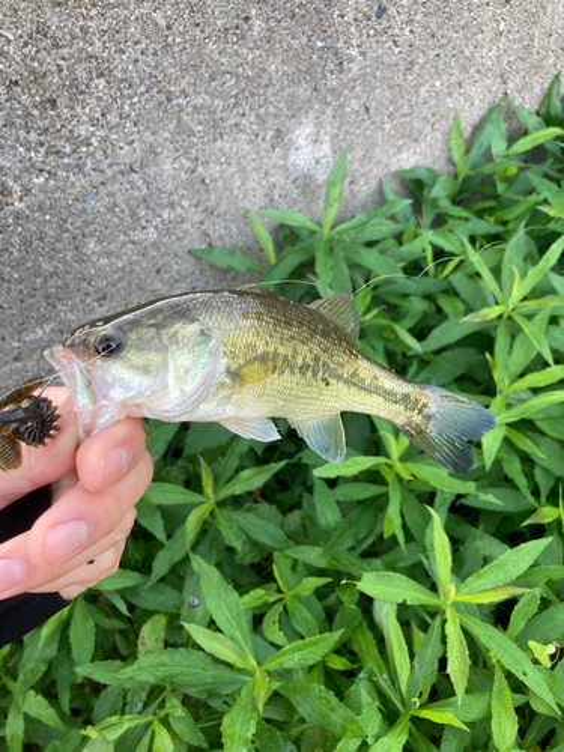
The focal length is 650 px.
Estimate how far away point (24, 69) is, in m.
0.428
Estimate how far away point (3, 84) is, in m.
0.426
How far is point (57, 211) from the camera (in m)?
0.482
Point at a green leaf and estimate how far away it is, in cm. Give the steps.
Position in the image: (172, 671)
Opposite edges: (77, 668), (247, 677)
Size in the image = √((247 − 77)² + (677 − 668)²) = 170 px
Actual size ≈ 10.5 cm
Distance = focal length × actual size ÷ size in the image = 650 × 10.5 ÷ 170 = 40.1 cm
